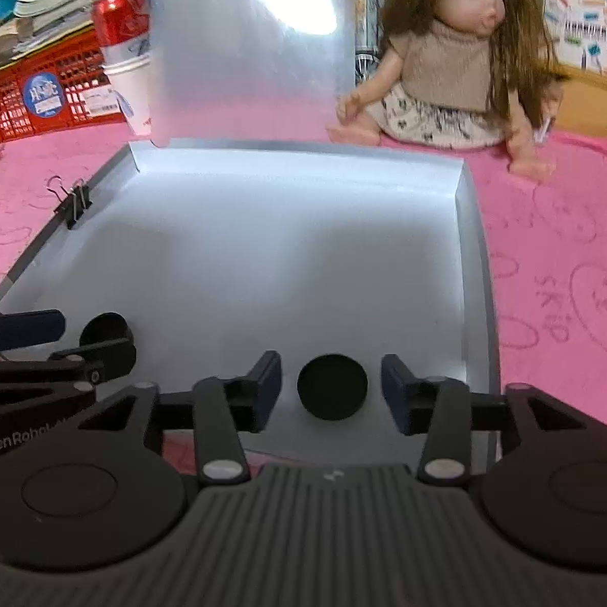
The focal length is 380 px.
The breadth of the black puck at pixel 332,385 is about 0.034 m.
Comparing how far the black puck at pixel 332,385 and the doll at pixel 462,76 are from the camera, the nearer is the black puck.
